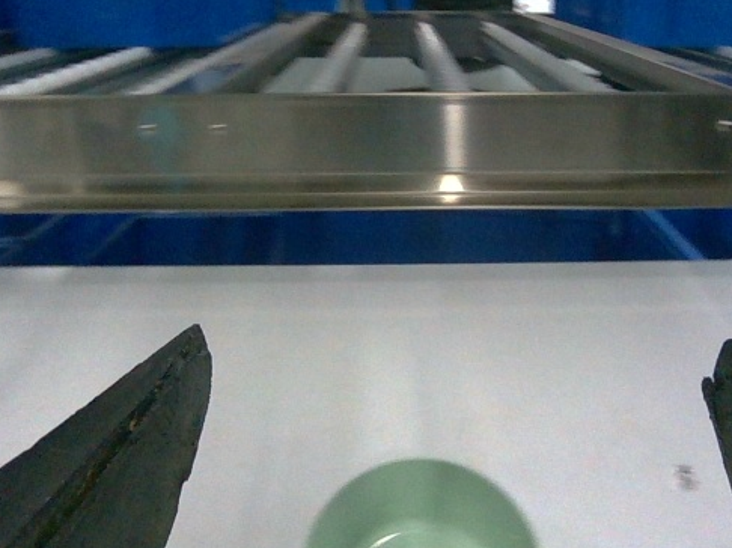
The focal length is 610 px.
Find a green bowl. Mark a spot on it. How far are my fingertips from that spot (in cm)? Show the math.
Where the fingertips would meet: at (461, 351), depth ≈ 10.1 cm
Green bowl: at (425, 514), depth ≈ 35.3 cm
Ahead = object depth - fingertip depth = 35.3 - 10.1 = 25.2 cm
Right of the fingertips ≈ 0.1 cm
Down from the fingertips ≈ 15.3 cm
Total distance = √(ahead² + right² + down²) = √(25.2² + 0.1² + 15.3²) = 29.5 cm
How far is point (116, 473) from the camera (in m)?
0.072
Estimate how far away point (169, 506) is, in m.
0.087
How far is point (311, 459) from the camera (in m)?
0.404
